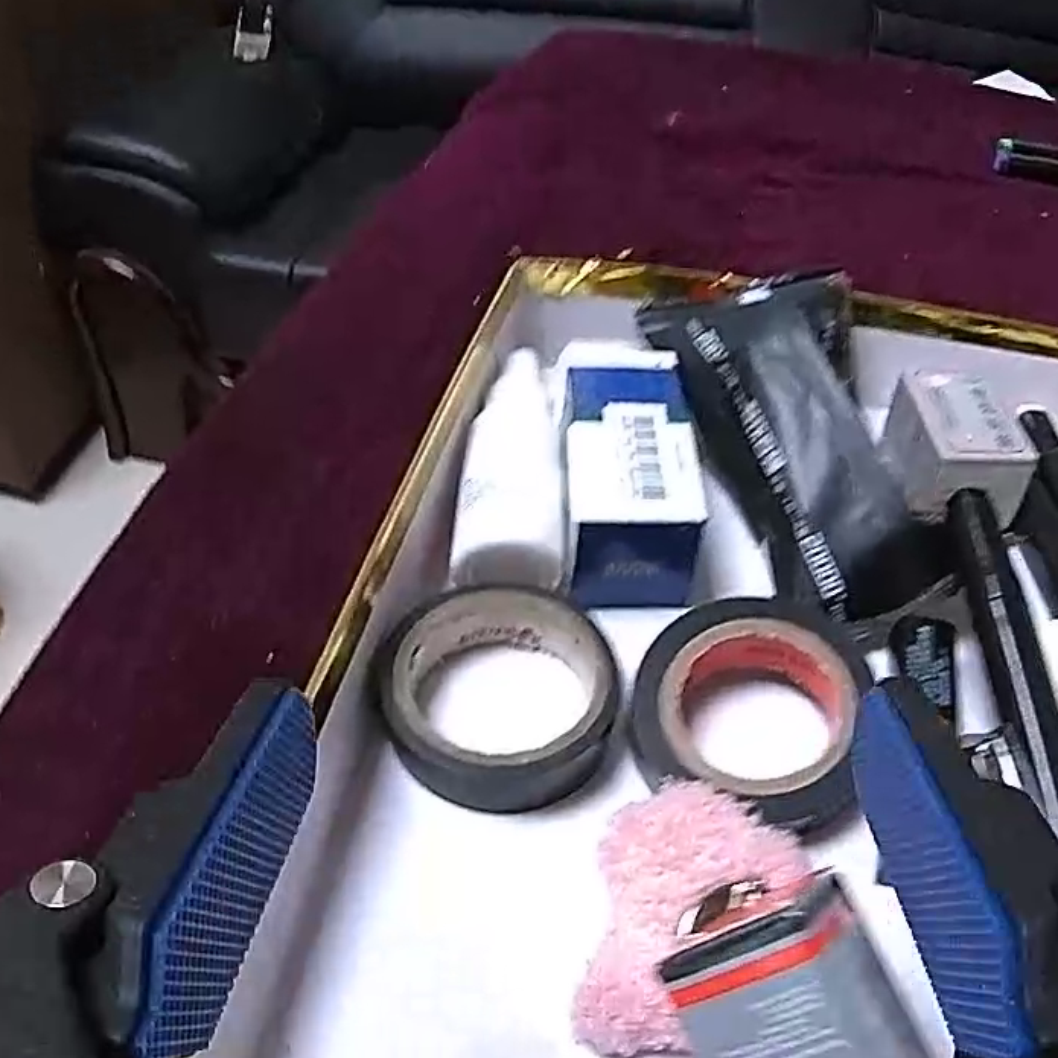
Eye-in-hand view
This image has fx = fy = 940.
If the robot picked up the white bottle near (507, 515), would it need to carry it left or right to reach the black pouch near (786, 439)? right
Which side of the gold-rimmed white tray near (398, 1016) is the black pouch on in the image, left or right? right
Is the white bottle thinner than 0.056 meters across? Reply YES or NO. YES
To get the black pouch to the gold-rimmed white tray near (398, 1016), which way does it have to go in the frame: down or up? down
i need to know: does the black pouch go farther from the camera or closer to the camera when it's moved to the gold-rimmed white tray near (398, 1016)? closer
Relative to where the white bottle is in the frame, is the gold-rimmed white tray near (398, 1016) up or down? down
